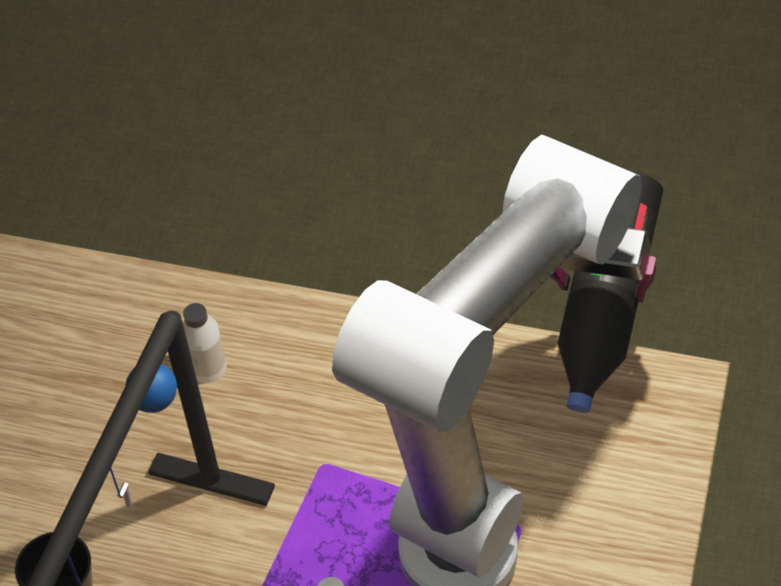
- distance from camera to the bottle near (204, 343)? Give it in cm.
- 228 cm
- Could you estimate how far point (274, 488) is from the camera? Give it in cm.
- 225 cm
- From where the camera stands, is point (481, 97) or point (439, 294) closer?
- point (439, 294)
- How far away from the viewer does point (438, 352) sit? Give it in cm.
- 168 cm
